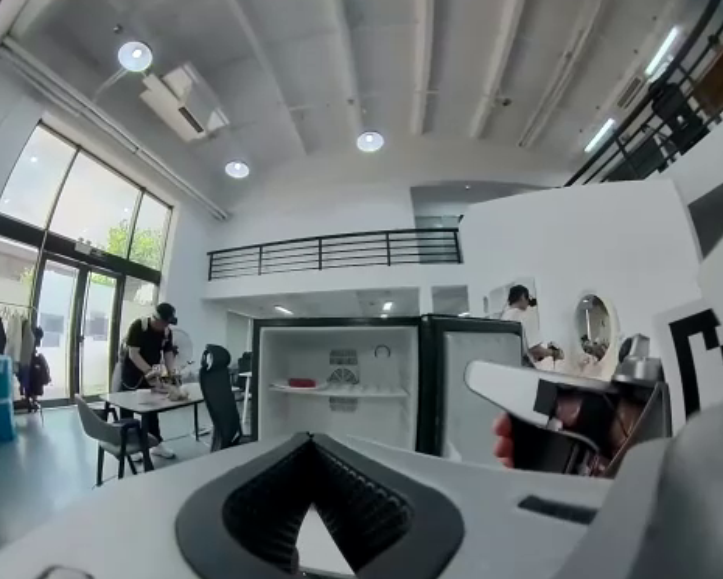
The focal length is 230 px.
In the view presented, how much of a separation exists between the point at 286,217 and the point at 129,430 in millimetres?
5019

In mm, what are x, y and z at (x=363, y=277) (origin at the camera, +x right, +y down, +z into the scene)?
(35, -239, 4809)

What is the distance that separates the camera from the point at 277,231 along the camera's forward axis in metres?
5.109

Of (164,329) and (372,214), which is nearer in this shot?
(164,329)

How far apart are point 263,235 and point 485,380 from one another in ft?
18.486

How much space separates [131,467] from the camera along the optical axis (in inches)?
39.18

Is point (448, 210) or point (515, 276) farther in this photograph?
point (448, 210)

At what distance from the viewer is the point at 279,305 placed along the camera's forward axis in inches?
206.63

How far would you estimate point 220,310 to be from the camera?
5189 millimetres

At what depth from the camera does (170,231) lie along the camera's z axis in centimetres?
394.4

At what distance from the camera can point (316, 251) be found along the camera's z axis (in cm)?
496.7

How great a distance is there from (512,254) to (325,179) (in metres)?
4.144

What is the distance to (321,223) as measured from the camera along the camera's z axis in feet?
16.673

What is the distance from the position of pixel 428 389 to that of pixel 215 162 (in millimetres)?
6316

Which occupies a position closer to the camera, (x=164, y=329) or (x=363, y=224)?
(x=164, y=329)

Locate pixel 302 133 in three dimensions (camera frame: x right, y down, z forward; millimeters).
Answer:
(-1160, -3490, 4679)

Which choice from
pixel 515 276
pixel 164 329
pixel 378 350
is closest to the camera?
pixel 378 350

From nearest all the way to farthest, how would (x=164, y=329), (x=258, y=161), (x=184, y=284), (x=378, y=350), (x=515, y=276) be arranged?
(x=378, y=350) < (x=164, y=329) < (x=515, y=276) < (x=184, y=284) < (x=258, y=161)

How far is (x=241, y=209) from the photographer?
5.306 metres

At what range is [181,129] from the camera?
3130 millimetres

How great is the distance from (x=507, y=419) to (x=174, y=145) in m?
5.873

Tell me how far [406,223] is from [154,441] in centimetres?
529.1

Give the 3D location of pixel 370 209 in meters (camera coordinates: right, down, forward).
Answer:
(0.228, -1.744, 5.117)
